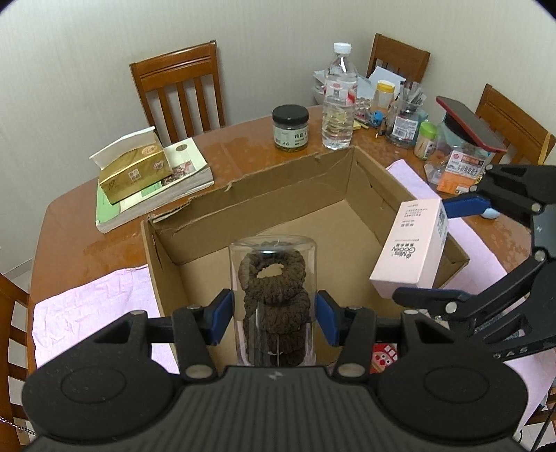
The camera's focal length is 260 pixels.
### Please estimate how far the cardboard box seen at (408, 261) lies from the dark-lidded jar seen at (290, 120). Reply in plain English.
Taking depth into account, the cardboard box seen at (408, 261) and the dark-lidded jar seen at (290, 120) are 14.9 in apart.

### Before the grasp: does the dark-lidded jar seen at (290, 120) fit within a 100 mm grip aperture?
yes

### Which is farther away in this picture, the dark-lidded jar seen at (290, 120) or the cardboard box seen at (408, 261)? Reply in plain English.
Of the dark-lidded jar seen at (290, 120) and the cardboard box seen at (408, 261), the camera is farther from the dark-lidded jar.

